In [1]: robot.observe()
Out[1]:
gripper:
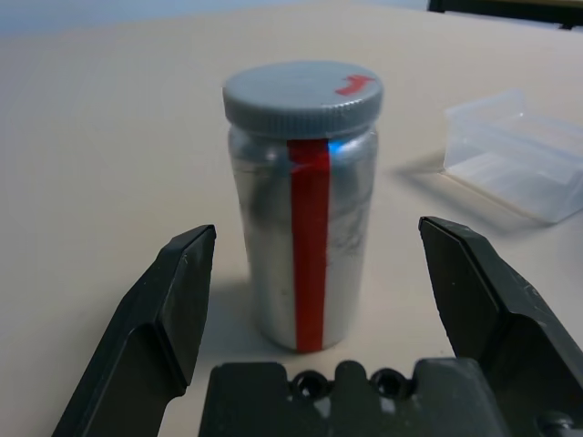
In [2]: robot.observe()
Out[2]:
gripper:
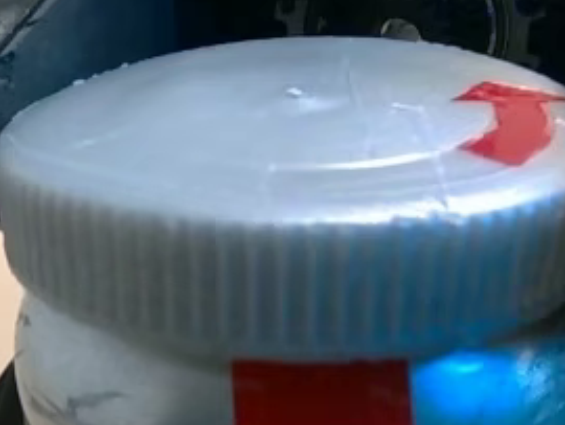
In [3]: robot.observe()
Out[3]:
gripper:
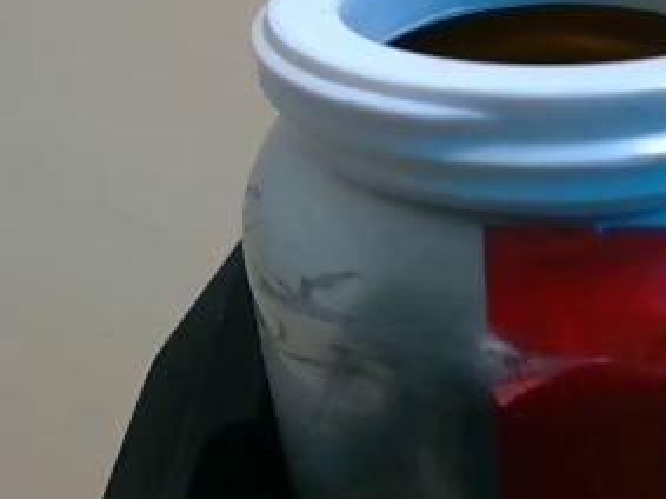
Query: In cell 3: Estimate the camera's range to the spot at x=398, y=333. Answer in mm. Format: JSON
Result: {"answer_mm": 72}
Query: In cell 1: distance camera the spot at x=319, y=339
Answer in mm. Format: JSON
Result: {"answer_mm": 166}
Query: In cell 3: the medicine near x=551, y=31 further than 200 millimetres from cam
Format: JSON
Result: {"answer": false}
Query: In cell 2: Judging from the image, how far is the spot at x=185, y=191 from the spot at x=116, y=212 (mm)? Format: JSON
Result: {"answer_mm": 6}
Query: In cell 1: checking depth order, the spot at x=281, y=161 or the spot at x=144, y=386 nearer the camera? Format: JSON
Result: {"answer": "spot at x=144, y=386"}
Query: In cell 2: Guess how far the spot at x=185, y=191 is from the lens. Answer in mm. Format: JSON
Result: {"answer_mm": 69}
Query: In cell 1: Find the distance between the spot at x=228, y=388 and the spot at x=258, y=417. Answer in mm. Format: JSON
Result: {"answer_mm": 8}
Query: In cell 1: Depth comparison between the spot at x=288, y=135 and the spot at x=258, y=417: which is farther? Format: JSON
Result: {"answer": "spot at x=288, y=135"}
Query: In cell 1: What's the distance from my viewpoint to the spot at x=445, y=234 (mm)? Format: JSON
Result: {"answer_mm": 108}
